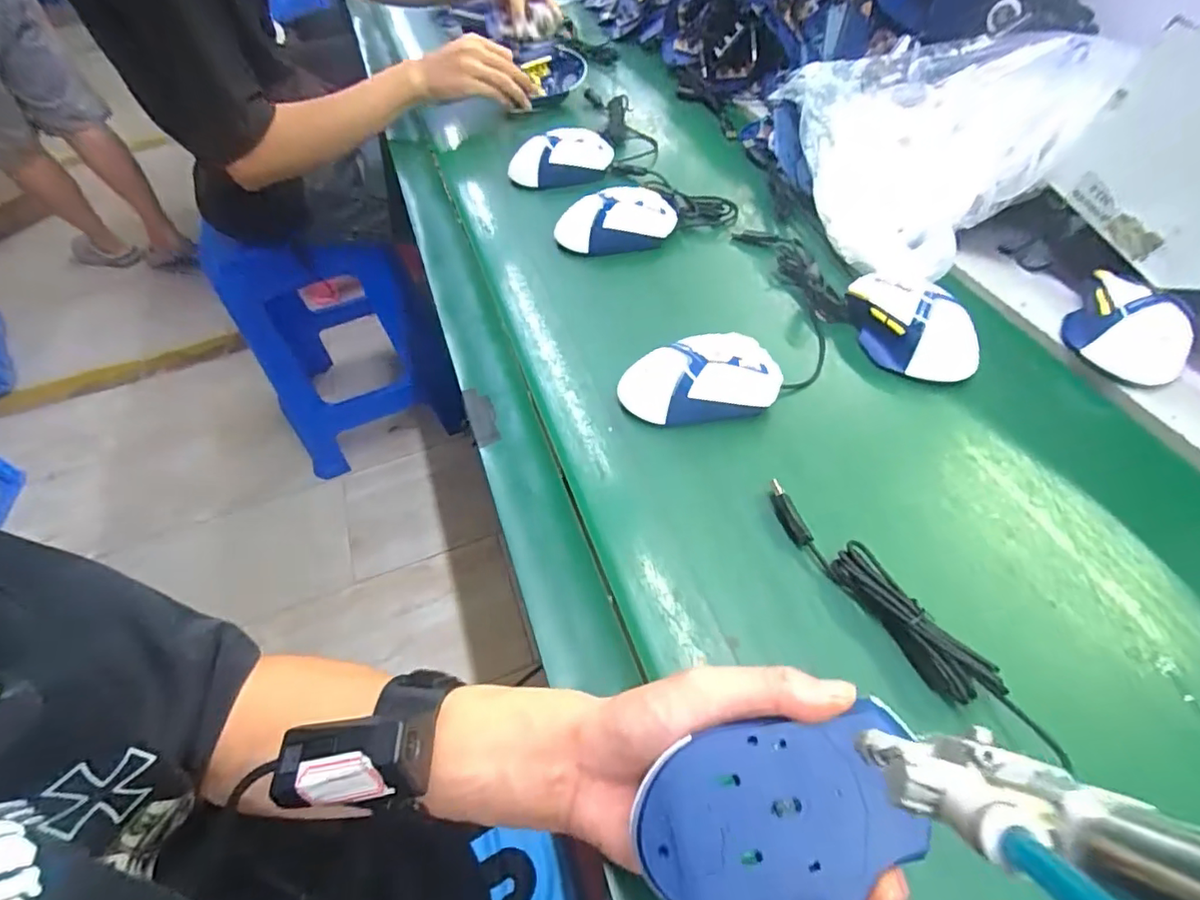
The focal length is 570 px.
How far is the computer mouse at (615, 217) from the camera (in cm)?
59.1
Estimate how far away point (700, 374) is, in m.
0.421
